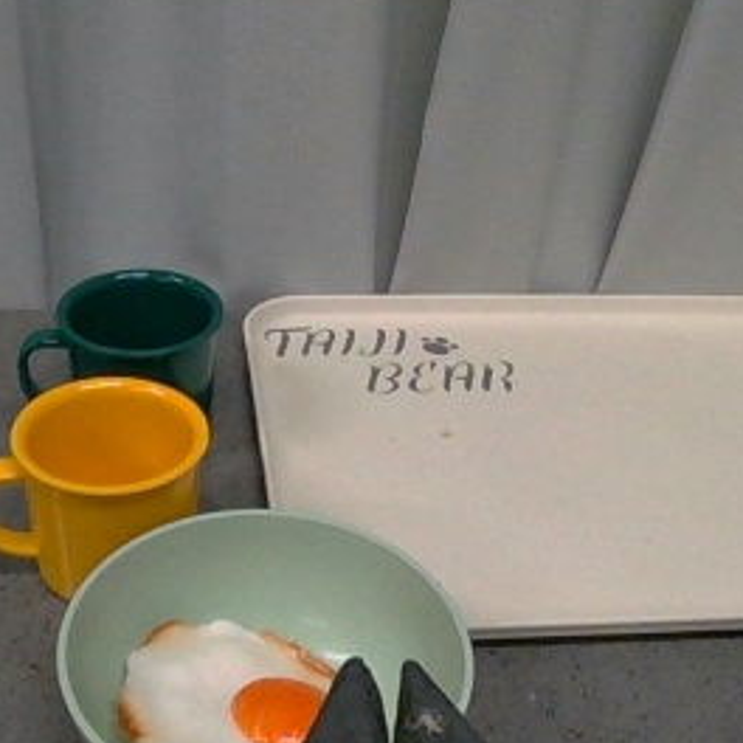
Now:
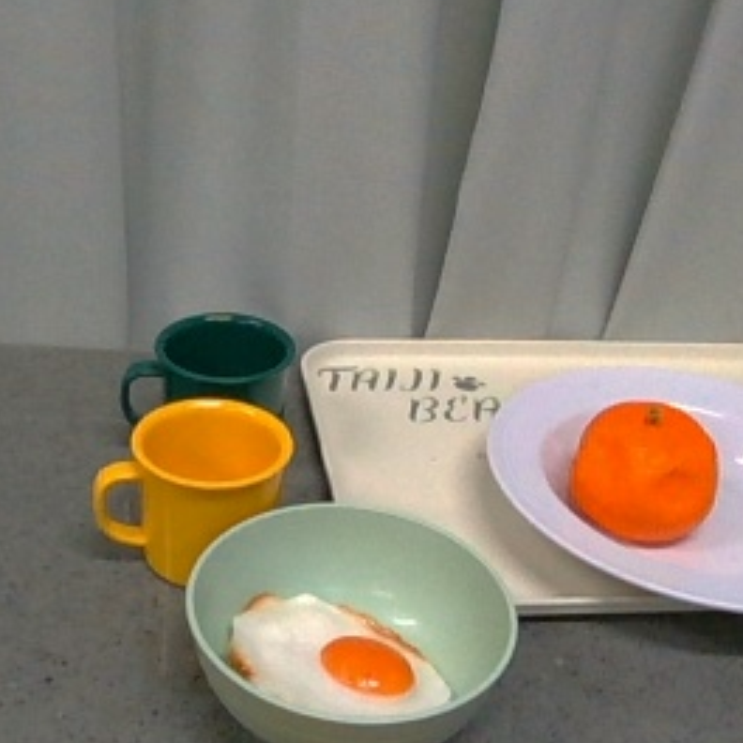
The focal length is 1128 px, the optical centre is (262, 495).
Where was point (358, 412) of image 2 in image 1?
[307, 382]
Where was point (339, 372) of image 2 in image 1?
[289, 334]
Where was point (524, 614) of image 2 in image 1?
[487, 639]
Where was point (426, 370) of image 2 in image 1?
[390, 330]
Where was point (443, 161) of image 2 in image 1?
[405, 85]
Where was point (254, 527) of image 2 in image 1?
[153, 544]
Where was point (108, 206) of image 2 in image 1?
[12, 143]
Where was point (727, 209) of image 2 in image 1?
[741, 139]
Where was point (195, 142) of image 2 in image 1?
[111, 64]
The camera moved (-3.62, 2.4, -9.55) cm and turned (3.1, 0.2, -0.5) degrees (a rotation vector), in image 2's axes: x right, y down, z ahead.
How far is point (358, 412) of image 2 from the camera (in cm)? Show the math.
Same point in image 1: (307, 382)
Lens distortion: small
With the camera's turn undone = (307, 382) rotated by (-3.1, -0.2, 0.5) degrees = (304, 444)
Disparity in x = 304 - 358 = -54 px
Pixels from centre = 304 - 262 = 42 px
Depth = (focal length * move right - pixels from centre * move ahead) / disparity = (1128 * (-3.62) - 42 * (-9.55)) / (-54) = (-4083.36 - (-401.1)) / (-54) = -3682.26 / (-54) = 68.2 cm
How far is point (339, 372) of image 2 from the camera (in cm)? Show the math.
Same point in image 1: (289, 334)
Lens distortion: small
With the camera's turn undone = (289, 334) rotated by (-3.1, -0.2, 0.5) degrees = (286, 396)
Disparity in x = 286 - 339 = -53 px
Pixels from centre = 286 - 262 = 24 px
Depth = (focal length * move right - pixels from centre * move ahead) / disparity = (1128 * (-3.62) - 24 * (-9.55)) / (-53) = (-4083.36 - (-229.2)) / (-53) = -3854.16 / (-53) = 72.7 cm
